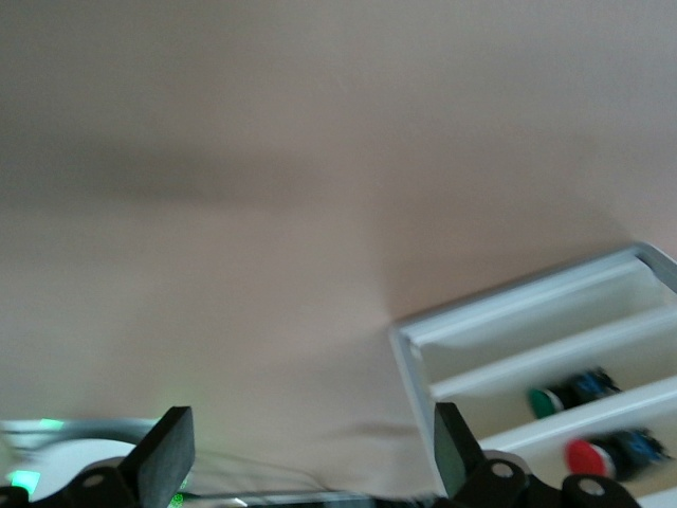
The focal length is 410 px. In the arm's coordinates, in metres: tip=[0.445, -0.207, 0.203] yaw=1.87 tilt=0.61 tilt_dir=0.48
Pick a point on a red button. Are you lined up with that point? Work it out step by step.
Red button: at (602, 456)
Going straight down, the gripper lands at: (294, 170)
Error right in the image ≈ 0.235 m
Error up in the image ≈ -0.197 m
Image right, in the arm's axes = (cos(yaw), sin(yaw)) = (cos(1.87), sin(1.87)) = (-0.295, 0.956)
Image up, in the arm's axes = (-sin(yaw), cos(yaw)) = (-0.956, -0.295)
Move = error right × image right + error up × image up = 0.235 × (-0.295, 0.956) + (-0.197) × (-0.956, -0.295) = (0.119, 0.283) m
New position = tip + move = (0.445, -0.207) + (0.119, 0.283) = (0.564, 0.076) m
Length of the move = √(0.119² + 0.283²) = 0.307 m
Lined up (within 0.02 m)? 0.307 ≥ 0.02, so no
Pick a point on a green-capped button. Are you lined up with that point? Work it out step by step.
Green-capped button: at (566, 397)
Going straight down, the gripper lands at: (294, 170)
Error right in the image ≈ 0.248 m
Error up in the image ≈ -0.215 m
Image right, in the arm's axes = (cos(yaw), sin(yaw)) = (cos(1.87), sin(1.87)) = (-0.295, 0.956)
Image up, in the arm's axes = (-sin(yaw), cos(yaw)) = (-0.956, -0.295)
Move = error right × image right + error up × image up = 0.248 × (-0.295, 0.956) + (-0.215) × (-0.956, -0.295) = (0.132, 0.301) m
New position = tip + move = (0.445, -0.207) + (0.132, 0.301) = (0.577, 0.094) m
Length of the move = √(0.132² + 0.301²) = 0.329 m
Lined up (within 0.02 m)? 0.329 ≥ 0.02, so no
